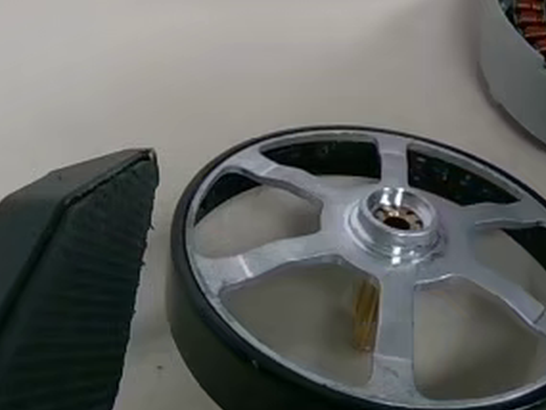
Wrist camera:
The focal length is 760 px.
1. Where along the depth axis is the spoked rotor at (387, 299), counting from the camera? Use a full sentence.
The estimated depth of the spoked rotor at (387, 299) from the camera is 13.0 cm.
2. camera to point (338, 261) distance pls
Use a full sentence.
In this image, the depth of point (338, 261) is roughly 13.8 cm.
3. how far away is point (307, 384) from the camera in this shot
Tell me briefly.
The z-distance from the camera to point (307, 384) is 11.2 cm.
4. How far is point (217, 340) from me, looking through this camera? Tell me briefly.
The scene depth at point (217, 340) is 11.8 cm.
5. How far does the camera sit from point (267, 290)? Tell me briefly.
The distance between the lens and point (267, 290) is 15.8 cm.
6. At what distance from the camera does point (497, 322) appear? Tell me briefly.
In camera coordinates, point (497, 322) has a depth of 15.6 cm.
7. I'd like the distance from the camera to point (393, 150). Tell me briefly.
The image puts point (393, 150) at a depth of 16.6 cm.
8. 7.1 cm: is point (499, 177) farther than that from the camera? Answer yes or no.
yes
